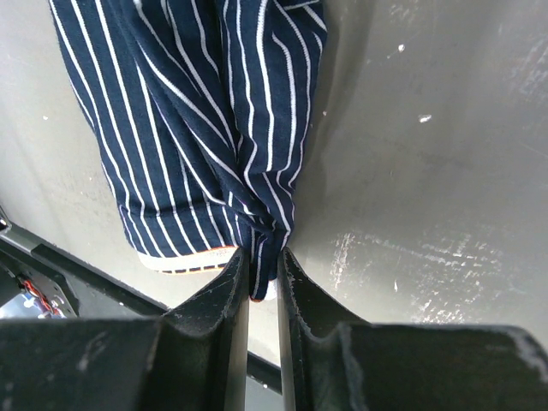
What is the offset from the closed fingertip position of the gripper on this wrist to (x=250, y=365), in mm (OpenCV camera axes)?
(-15, 103, 113)

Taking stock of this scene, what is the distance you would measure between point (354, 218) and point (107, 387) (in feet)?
0.357

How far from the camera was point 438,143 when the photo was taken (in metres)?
0.098

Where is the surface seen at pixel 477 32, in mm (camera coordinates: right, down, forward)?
(48, -42, 79)

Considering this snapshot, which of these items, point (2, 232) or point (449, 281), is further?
point (2, 232)

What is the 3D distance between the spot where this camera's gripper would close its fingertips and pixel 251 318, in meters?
0.080

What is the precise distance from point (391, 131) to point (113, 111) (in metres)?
0.094

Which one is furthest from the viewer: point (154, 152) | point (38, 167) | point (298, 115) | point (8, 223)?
point (8, 223)

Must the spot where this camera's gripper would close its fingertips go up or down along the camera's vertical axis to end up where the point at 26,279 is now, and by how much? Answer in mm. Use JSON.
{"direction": "down", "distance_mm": 60}

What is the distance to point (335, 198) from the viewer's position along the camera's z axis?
0.127 meters

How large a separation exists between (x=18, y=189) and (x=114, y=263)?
99mm

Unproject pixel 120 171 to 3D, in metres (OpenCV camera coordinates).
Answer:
(-0.060, -0.014, 0.131)

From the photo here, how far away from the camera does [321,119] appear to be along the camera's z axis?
111 mm

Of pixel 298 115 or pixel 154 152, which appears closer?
pixel 298 115

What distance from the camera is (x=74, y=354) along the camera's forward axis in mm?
32

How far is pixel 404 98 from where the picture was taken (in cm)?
9.5

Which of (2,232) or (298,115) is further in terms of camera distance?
(2,232)

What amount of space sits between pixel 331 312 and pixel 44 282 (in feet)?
1.248

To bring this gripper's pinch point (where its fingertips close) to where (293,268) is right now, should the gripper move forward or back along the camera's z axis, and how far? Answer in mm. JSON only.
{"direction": "back", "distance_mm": 34}

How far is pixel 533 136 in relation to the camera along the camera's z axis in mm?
86

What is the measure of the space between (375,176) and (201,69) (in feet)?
0.215

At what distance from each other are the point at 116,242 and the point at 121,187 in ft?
0.388

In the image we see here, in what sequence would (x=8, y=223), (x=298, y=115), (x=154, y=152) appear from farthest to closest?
(x=8, y=223)
(x=154, y=152)
(x=298, y=115)

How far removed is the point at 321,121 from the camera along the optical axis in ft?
0.364

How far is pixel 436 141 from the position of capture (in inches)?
3.84

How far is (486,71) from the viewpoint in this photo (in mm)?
82

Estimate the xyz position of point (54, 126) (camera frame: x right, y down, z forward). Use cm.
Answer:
(-12.5, -4.7, 18.9)
